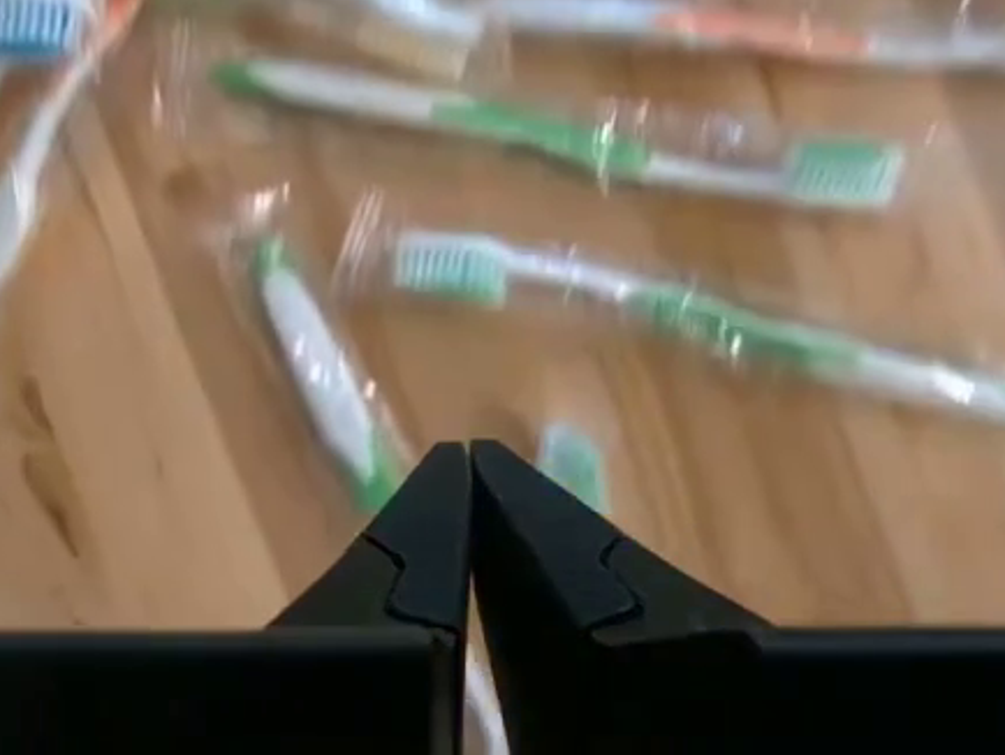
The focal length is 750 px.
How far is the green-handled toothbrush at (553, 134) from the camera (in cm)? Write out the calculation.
Physical size ≈ 18.7 cm
Opposite edges: (227, 88), (897, 183)
Apparent size = √((897 - 227)² + (183 - 88)²) = 677 px
Distance from the camera = focal length × physical size / apparent size = 750 × 18.7 / 677 = 20.7 cm
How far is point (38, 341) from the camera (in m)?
0.210
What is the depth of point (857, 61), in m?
0.203
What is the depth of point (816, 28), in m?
0.205
